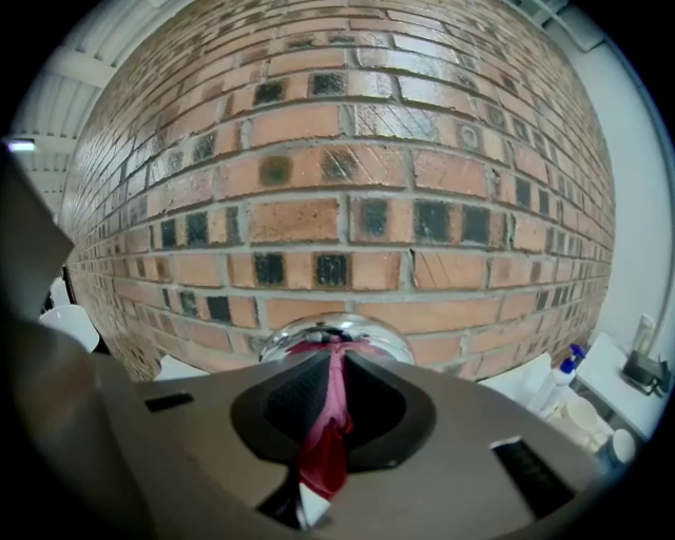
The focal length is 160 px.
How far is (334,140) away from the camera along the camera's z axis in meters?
0.152

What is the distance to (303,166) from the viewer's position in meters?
0.160

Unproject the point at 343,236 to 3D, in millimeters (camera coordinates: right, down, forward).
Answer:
(6, -35, 176)

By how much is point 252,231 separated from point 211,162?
4.81 inches

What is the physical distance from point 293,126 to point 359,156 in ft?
0.290

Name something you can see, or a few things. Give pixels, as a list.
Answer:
- faucet [284,342]

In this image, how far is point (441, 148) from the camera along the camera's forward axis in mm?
146

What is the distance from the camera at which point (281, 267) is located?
188 millimetres

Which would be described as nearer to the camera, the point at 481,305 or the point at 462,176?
the point at 462,176

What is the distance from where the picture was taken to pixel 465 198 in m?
0.158

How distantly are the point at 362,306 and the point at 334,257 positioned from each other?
0.229 ft

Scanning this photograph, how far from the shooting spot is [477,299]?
0.610 ft

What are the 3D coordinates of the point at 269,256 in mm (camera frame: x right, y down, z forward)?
(-84, -13, 186)

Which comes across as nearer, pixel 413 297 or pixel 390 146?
pixel 390 146

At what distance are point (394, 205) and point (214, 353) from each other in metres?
0.383

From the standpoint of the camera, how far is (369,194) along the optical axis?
165 millimetres

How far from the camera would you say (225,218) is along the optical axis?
0.177 m
